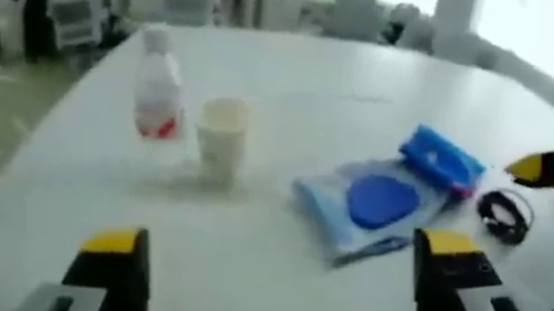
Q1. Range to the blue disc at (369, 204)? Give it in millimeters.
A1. The blue disc at (369, 204) sits about 295 mm away.

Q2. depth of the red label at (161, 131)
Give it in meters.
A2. Around 0.260 m.

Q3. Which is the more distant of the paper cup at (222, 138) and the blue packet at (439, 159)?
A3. It would be the blue packet.

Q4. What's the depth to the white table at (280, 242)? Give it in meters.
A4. It's 0.250 m away.

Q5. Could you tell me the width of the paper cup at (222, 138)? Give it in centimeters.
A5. My estimate is 5.0 cm.

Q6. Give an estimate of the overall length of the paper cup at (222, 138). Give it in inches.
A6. It comes to about 3.7 in.

